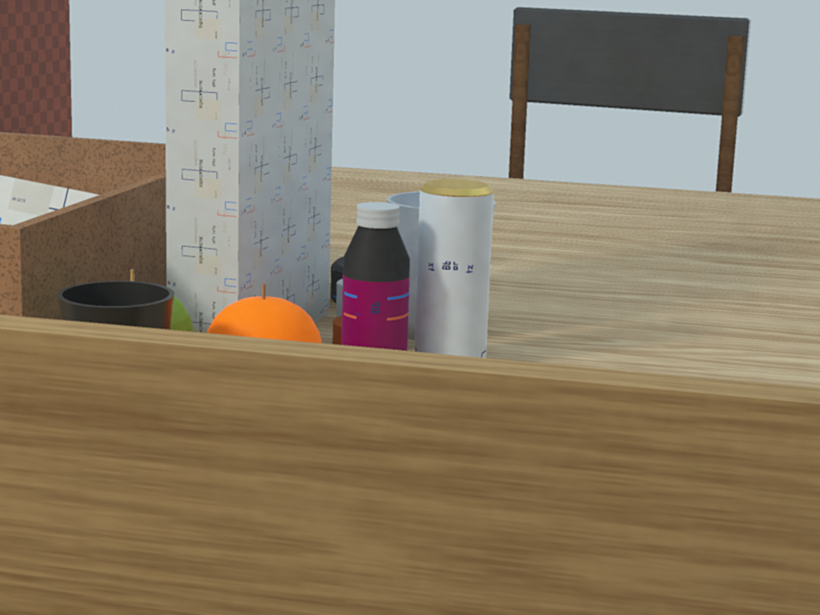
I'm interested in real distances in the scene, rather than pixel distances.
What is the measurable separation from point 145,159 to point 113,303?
416 mm

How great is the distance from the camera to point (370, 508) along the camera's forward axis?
0.565 meters

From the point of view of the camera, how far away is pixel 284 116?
1105mm

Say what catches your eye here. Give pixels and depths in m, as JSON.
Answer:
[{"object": "bottle", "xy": [375, 281], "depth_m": 1.043}]

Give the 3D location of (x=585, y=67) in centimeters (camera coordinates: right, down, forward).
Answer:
(31.4, -42.9, 268.9)

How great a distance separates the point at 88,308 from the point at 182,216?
18.8 centimetres

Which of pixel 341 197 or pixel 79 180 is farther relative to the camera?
pixel 341 197

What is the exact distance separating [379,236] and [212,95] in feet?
0.489

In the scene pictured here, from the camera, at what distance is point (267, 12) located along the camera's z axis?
41.53 inches

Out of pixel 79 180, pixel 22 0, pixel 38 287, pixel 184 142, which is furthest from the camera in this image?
pixel 22 0

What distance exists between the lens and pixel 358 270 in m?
1.045

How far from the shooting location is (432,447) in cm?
55.4

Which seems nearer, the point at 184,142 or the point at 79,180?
the point at 184,142

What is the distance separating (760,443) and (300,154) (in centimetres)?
67.1

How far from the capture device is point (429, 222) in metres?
1.071

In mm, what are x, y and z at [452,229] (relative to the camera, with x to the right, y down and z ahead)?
(30, -55, 1064)

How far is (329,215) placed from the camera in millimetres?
1221

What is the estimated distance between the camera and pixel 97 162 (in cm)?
134.7
